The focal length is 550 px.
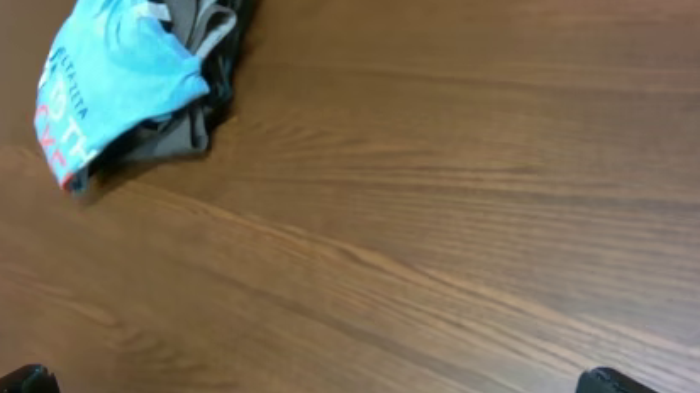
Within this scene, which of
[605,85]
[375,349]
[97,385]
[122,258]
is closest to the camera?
[375,349]

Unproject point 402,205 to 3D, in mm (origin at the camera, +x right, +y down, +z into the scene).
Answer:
(50, 9, 547)

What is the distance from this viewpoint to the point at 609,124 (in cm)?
50.8

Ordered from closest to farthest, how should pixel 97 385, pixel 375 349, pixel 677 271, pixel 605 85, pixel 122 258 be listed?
1. pixel 677 271
2. pixel 375 349
3. pixel 605 85
4. pixel 97 385
5. pixel 122 258

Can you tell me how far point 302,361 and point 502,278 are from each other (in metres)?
0.194

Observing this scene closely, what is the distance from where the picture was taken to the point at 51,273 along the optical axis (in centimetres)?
69.0

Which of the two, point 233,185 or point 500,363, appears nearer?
point 500,363

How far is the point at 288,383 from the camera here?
50.1 cm

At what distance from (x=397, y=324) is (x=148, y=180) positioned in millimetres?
398

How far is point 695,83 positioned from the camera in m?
0.496

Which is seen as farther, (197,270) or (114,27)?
(114,27)

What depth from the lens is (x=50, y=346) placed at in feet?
2.071

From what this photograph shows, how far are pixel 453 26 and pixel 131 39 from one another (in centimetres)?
38.8

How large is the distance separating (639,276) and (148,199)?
54.6 centimetres

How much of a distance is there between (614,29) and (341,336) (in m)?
0.398

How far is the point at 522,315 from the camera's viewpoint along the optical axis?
0.456m

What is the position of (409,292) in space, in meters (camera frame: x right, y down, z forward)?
(0.052, 0.086, 0.501)

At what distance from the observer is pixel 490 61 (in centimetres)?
59.0

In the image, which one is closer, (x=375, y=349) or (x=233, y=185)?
(x=375, y=349)

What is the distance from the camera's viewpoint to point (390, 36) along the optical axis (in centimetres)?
66.3

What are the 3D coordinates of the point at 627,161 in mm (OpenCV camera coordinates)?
(238, -30, 486)

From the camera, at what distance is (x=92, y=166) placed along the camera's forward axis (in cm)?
73.8

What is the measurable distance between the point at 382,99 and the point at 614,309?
1.046 ft
